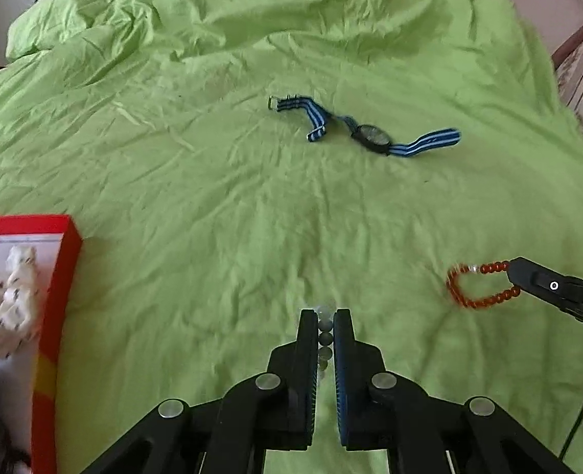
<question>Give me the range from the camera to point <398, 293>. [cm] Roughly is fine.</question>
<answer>Roughly 22 centimeters.</answer>
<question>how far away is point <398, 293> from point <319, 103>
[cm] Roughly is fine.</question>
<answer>Straight line: 25 centimeters.</answer>
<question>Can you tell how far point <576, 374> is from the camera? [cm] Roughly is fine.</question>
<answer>Approximately 17 centimeters.</answer>
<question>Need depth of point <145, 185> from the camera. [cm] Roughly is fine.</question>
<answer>It's 26 centimeters away.</answer>
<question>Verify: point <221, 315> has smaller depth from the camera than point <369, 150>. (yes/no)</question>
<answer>Yes</answer>
